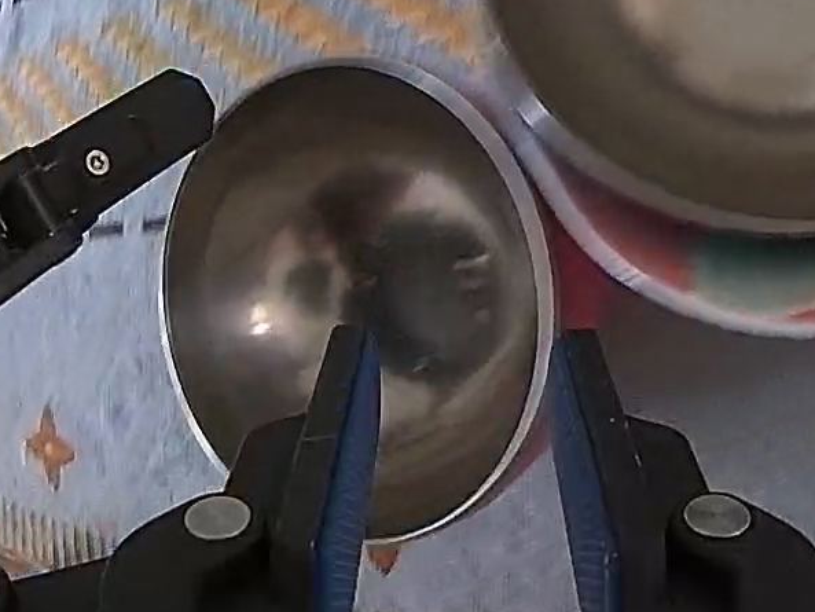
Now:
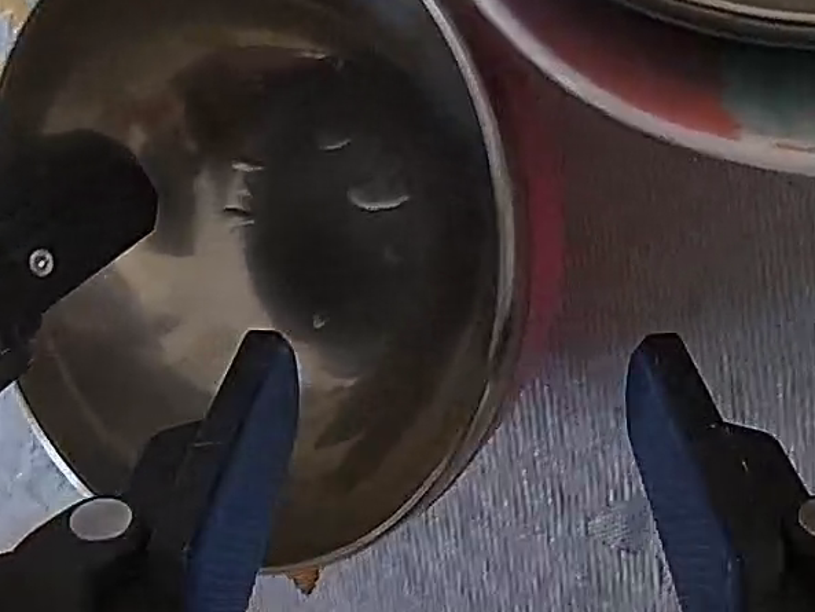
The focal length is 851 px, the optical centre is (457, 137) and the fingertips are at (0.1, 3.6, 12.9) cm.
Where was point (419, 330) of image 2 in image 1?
[486, 377]
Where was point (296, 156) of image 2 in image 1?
[403, 250]
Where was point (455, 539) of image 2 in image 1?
[505, 539]
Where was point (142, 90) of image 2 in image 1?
[293, 194]
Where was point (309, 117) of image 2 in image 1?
[414, 223]
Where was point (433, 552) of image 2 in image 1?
[487, 547]
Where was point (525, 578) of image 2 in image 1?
[554, 574]
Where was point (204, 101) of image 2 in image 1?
[338, 204]
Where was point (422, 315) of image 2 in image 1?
[488, 367]
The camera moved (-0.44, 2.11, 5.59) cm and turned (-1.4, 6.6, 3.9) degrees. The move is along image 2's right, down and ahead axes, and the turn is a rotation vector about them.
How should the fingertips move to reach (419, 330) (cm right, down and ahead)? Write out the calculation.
Match in image 1: (486, 377)
Lens distortion: too large to triangulate
Depth by eye ~ 15.9 cm
Right of the camera = (x - centre x) * depth / focal length = (419 - 457) * 15.9 / 851 = -0.7 cm
Down from the camera = (y - centre y) * depth / focal length = (330 - 137) * 15.9 / 851 = 3.6 cm
From the fingertips = (right, down, depth) - fingertips = (-0.7, 3.6, 15.9) - (0.1, 3.6, 12.9) = (-0.8, 0.0, 3.0) cm
Would the fingertips close on that exact spot? no
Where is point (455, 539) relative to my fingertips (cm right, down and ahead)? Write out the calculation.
Match in image 1: (505, 539)
Lens distortion: too large to triangulate
Depth by eye ~ 17.5 cm
Right of the camera ~ 0.0 cm
Down from the camera ~ 9.0 cm
From the fingertips = (right, down, depth) - fingertips = (0.0, 9.0, 17.5) - (0.1, 3.6, 12.9) = (-0.1, 5.4, 4.6) cm
Would the fingertips close on that exact spot? no
